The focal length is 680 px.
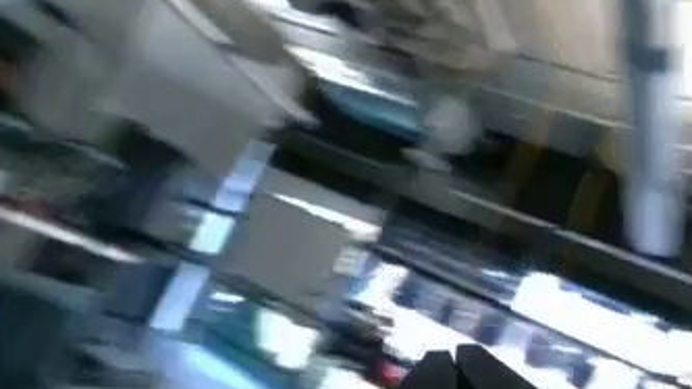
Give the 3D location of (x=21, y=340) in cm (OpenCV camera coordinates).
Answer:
(-164.4, 74.6, 346.9)

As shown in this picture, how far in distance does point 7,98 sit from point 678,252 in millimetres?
4201

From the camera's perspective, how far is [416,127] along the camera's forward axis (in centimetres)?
473.0

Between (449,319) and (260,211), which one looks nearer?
(449,319)

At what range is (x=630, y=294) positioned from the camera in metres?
4.14

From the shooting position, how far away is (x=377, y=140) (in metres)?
4.86

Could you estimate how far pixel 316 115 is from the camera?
5037 mm

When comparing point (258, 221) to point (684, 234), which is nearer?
point (684, 234)

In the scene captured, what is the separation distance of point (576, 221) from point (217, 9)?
2664 millimetres

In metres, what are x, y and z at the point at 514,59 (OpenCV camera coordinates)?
(0.914, -0.722, 3.658)

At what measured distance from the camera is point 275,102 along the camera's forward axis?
16.358ft

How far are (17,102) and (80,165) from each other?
0.75m

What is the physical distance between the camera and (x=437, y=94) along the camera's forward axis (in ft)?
14.53

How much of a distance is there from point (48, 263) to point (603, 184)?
3.42m

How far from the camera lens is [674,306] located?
13.292 feet

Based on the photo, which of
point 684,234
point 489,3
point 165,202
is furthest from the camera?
point 165,202

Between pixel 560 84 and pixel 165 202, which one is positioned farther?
pixel 165 202

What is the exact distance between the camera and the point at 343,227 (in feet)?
15.29

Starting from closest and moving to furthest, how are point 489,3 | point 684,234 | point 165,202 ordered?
point 489,3
point 684,234
point 165,202

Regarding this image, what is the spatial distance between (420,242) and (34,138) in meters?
2.39

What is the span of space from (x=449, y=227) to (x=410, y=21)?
4.698 feet

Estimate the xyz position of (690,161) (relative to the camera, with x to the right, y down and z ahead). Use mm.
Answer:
(1969, -190, 3737)

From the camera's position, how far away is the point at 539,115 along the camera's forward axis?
407.2 centimetres
